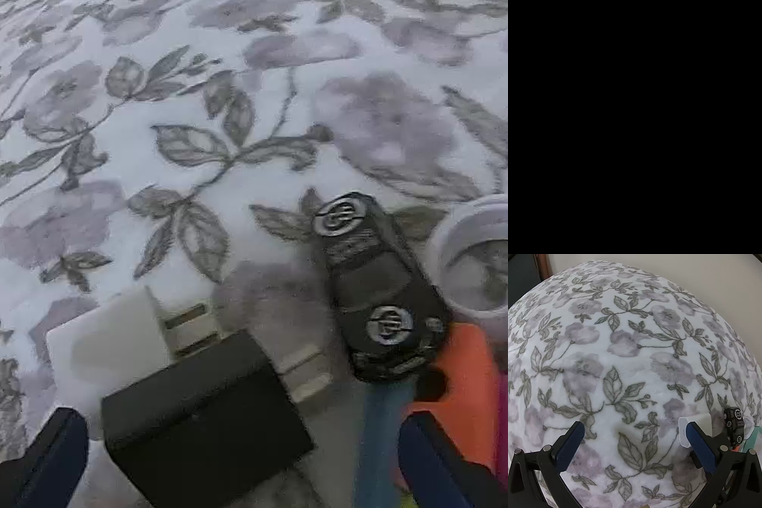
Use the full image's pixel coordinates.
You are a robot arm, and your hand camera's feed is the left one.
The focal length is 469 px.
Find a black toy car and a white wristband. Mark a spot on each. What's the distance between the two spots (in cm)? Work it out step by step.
Black toy car: at (379, 297), depth ≈ 12.8 cm
White wristband: at (500, 266), depth ≈ 15.8 cm
Gap across the image ≈ 6.0 cm
Depth gap = 15.8 - 12.8 = 3.0 cm
Total distance = √(gap across the image² + depth gap²) = √(6.0² + 3.0²) = 6.7 cm
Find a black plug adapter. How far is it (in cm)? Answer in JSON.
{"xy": [207, 438], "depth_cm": 11.8}
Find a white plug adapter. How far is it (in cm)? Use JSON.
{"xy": [116, 340], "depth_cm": 15.0}
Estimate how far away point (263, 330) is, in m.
0.168
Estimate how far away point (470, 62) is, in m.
0.211
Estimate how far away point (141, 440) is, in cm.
11.6
